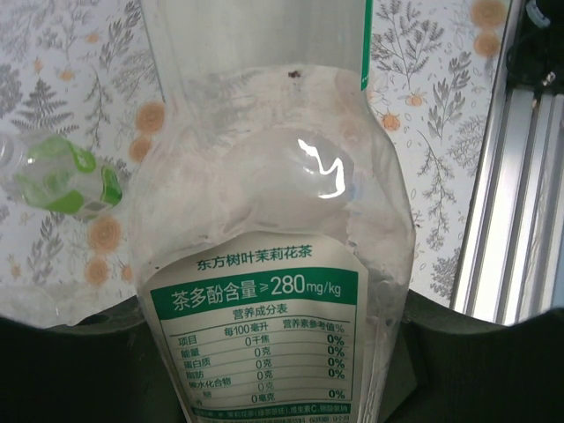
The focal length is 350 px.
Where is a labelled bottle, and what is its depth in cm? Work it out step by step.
Pixel: (48, 174)
Edges: (50, 210), (67, 139)
Span in the image = sqrt((67 - 50)^2 + (210 - 139)^2) = 73 px
Actual span ≈ 6.4 cm
Depth = focal length * actual span / span in the image = 350 * 6.4 / 73 = 30.7 cm
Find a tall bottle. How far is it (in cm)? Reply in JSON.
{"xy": [261, 332], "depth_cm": 6.9}
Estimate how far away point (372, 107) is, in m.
0.39
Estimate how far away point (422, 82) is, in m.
0.39
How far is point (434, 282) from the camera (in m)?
0.35
